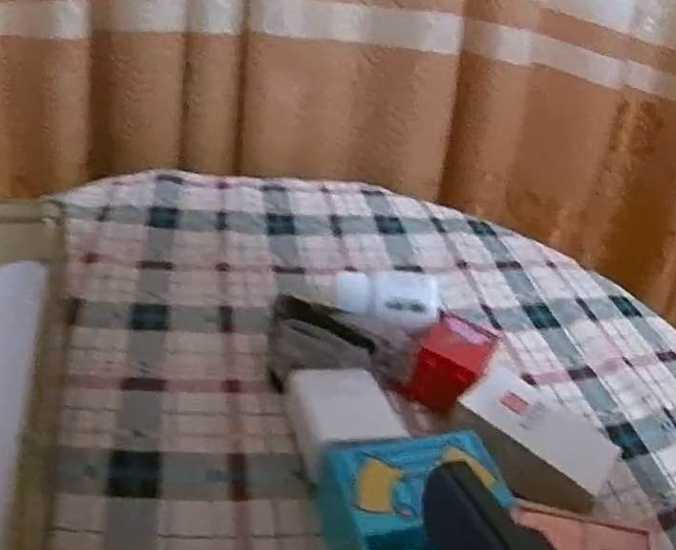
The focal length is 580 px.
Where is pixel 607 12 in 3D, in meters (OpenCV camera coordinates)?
(0.319, -0.284, 0.551)

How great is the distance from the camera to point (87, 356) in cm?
25.7

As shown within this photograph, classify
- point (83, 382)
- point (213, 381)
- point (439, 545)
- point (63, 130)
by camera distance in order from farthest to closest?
point (63, 130)
point (213, 381)
point (83, 382)
point (439, 545)

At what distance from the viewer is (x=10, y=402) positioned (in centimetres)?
20.4

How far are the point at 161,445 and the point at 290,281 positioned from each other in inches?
5.95

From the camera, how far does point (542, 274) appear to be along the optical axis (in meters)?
0.40

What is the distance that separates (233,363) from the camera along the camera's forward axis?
27.8 cm

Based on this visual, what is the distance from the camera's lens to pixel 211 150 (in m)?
0.49

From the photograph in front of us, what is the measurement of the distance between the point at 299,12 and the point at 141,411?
1.146 feet

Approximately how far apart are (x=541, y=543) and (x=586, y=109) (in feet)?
2.06

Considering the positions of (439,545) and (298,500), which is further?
(298,500)

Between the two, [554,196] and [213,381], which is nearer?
[213,381]

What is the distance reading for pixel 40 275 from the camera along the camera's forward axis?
0.904 feet

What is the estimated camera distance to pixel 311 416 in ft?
0.72

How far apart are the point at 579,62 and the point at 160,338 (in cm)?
54.9

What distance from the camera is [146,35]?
438 millimetres

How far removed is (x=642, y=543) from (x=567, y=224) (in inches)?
21.49

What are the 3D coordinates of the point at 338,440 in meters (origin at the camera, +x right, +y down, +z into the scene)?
(0.002, 0.060, 0.207)

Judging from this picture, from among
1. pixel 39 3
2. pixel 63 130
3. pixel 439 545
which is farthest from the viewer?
pixel 63 130

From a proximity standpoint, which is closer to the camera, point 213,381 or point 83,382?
point 83,382

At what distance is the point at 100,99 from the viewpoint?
0.47 meters

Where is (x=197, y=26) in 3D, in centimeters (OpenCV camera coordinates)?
(-10.7, -20.8, 44.0)

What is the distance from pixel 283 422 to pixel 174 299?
0.11 metres
